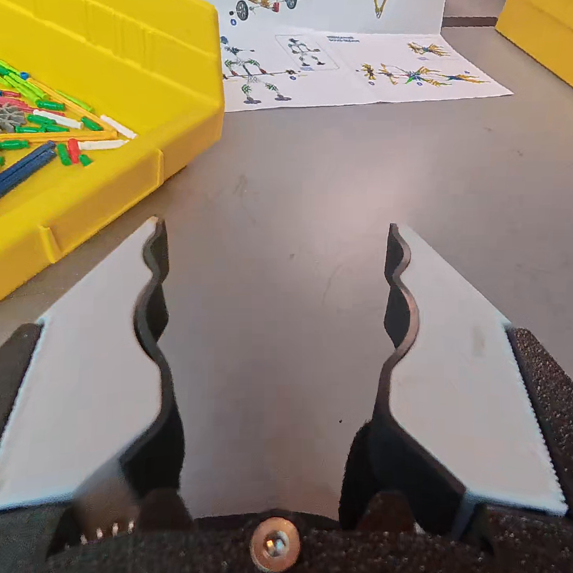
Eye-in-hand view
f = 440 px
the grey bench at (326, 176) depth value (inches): 12.9
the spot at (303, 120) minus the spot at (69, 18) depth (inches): 3.6
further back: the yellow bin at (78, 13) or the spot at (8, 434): yellow bin at (78, 13)
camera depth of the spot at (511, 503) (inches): 2.5
